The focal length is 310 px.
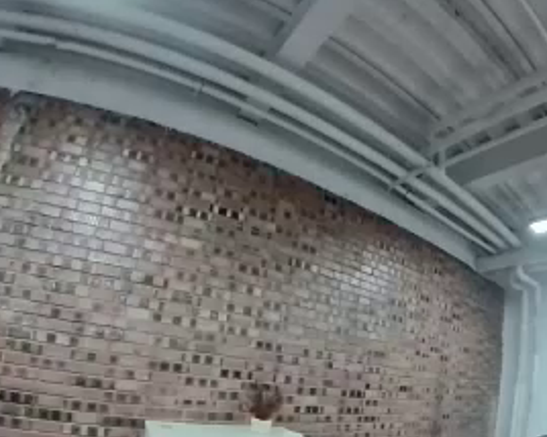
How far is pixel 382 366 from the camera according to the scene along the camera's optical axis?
1991 millimetres

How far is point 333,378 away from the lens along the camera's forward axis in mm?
1763

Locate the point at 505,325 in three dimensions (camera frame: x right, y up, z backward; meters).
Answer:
(2.894, -1.107, -3.141)

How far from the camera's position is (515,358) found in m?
2.841

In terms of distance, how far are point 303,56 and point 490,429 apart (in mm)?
4014

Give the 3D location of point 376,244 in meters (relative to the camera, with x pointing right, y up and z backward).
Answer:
(0.786, -0.169, -2.333)

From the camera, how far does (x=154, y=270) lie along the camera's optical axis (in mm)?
1504

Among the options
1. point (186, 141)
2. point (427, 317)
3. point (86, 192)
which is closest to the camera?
point (86, 192)

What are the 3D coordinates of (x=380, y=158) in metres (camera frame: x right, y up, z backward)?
(0.686, 0.413, -2.050)

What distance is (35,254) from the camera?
4.159ft

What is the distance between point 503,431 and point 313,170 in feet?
11.721

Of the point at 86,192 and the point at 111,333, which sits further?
the point at 86,192

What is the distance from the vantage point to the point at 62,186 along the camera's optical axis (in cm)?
144.0

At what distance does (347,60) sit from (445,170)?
115.2 cm

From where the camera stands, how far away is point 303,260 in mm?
1956

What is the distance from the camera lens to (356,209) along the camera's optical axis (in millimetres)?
2344

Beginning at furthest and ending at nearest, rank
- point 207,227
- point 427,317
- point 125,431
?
point 427,317
point 207,227
point 125,431

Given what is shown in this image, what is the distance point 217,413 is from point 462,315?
2.570 metres

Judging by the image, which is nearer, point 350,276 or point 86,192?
point 86,192

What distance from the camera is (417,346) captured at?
223.5 centimetres

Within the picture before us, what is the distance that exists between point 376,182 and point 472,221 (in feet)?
3.076

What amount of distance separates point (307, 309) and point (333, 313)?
0.214 m
